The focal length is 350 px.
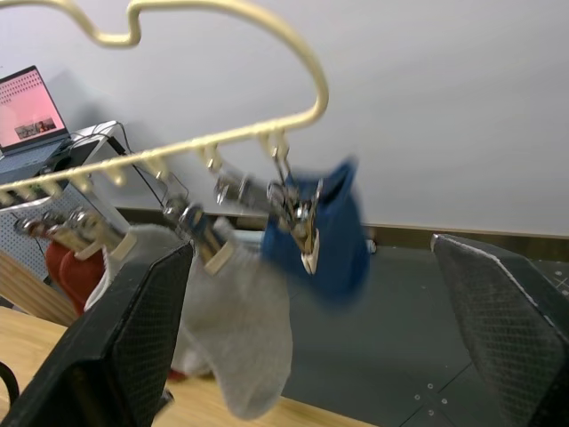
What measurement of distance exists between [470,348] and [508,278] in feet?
0.079

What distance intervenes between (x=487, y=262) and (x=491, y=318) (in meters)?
0.012

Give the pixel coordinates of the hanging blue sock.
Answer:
(324,236)

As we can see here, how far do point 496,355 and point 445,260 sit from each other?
1.02 inches

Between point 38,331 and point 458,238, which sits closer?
point 458,238

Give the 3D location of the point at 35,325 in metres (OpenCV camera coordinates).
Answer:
(-0.360, 0.164, 0.496)

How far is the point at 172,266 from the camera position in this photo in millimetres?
85

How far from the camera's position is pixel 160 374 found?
0.252 feet

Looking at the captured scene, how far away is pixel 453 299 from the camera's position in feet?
0.304

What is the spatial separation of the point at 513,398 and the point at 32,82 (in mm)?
1336

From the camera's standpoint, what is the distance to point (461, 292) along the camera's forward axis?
0.088m

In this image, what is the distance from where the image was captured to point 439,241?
96 millimetres

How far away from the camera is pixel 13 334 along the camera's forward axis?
0.494 meters

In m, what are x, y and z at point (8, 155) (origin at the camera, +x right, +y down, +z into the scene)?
(-0.949, -0.194, 1.180)

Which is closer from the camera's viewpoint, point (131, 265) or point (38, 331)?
point (131, 265)

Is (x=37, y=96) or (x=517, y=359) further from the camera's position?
(x=37, y=96)

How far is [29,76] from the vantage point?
103.5 cm

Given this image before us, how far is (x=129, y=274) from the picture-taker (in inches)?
2.99
